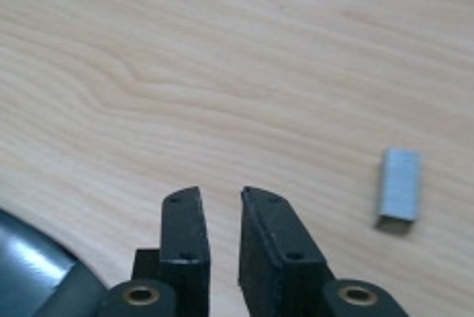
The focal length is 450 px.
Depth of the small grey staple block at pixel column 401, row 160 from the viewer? Roughly 178 mm from the viewpoint.
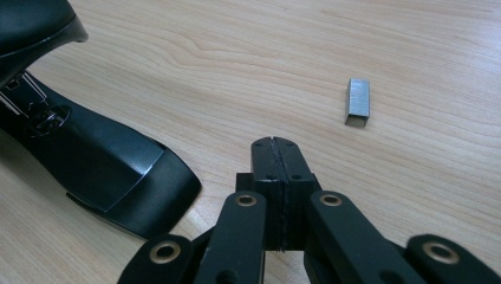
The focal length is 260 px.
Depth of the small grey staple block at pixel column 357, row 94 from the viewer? Roughly 168 mm from the viewpoint.
